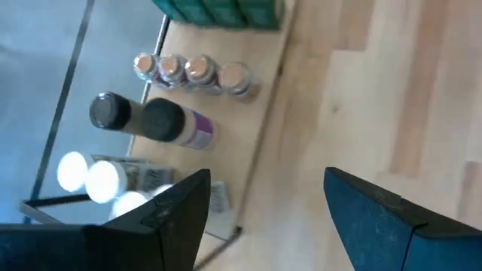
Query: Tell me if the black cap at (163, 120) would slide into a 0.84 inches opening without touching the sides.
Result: No.
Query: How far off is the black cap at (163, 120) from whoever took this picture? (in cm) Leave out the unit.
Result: 24.5
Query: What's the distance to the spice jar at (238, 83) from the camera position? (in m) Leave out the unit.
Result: 0.280
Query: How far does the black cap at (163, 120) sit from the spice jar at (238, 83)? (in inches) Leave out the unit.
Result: 3.7
